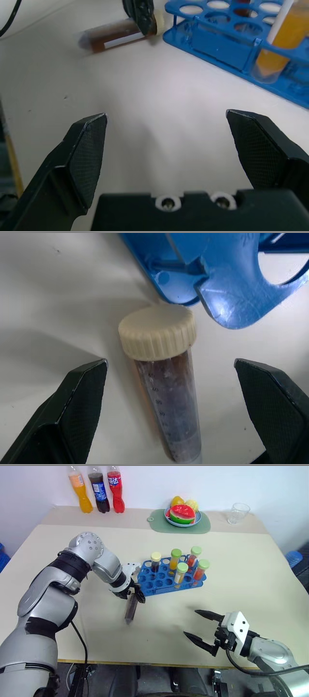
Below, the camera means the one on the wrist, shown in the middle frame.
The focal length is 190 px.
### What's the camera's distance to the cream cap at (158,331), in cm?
Depth: 8.2 cm.

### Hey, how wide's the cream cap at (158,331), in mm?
About 35 mm, judging by the image.

